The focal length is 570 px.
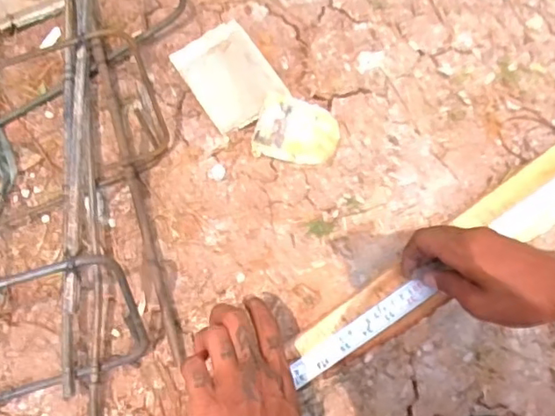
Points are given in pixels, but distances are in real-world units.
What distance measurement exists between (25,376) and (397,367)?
1.236 feet

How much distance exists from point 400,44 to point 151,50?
0.931 ft

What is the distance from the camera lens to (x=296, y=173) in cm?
61.1

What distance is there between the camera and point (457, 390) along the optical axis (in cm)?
57.1

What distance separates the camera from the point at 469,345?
58.4cm

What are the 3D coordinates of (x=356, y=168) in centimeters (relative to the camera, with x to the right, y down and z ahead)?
(8.5, -4.2, 62.1)

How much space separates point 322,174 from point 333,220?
0.05m

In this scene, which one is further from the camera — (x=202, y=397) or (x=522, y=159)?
(x=522, y=159)

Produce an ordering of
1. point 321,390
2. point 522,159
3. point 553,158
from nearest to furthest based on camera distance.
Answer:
point 321,390
point 553,158
point 522,159

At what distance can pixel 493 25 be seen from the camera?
26.98 inches

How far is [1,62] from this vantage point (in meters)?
0.64

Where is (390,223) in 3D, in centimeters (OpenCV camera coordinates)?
(11.9, 1.6, 60.4)

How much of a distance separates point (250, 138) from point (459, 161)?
230mm

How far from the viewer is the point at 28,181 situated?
0.62 m

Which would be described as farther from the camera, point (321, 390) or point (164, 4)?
point (164, 4)

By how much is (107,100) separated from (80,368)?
0.28 meters

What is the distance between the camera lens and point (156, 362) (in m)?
0.58

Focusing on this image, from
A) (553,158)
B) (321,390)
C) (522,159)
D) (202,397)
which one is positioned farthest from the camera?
(522,159)

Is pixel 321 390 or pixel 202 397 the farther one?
pixel 321 390

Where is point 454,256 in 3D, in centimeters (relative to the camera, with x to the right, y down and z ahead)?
(14.4, 4.0, 46.7)

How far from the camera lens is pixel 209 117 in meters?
0.62

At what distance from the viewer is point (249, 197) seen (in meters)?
0.60

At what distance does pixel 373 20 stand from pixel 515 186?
248 millimetres
